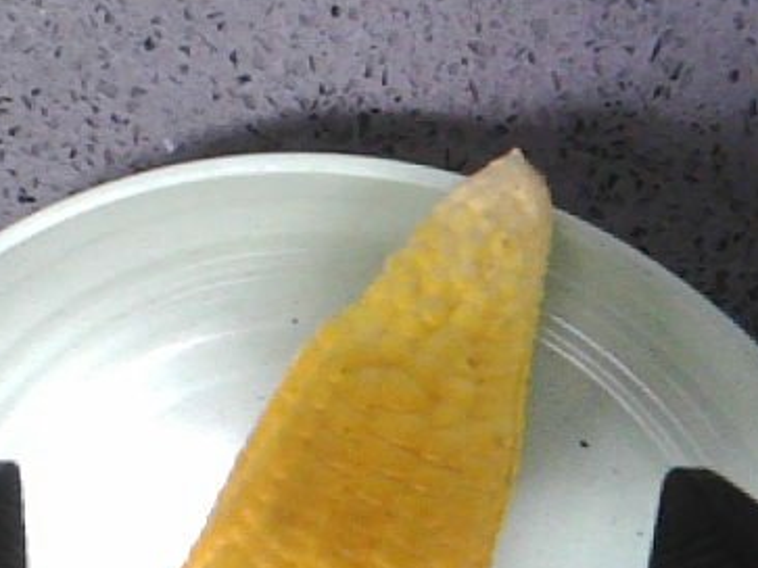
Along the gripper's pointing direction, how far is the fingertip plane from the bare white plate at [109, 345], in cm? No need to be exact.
about 7 cm
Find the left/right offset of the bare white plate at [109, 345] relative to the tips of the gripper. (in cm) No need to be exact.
4 cm to the left
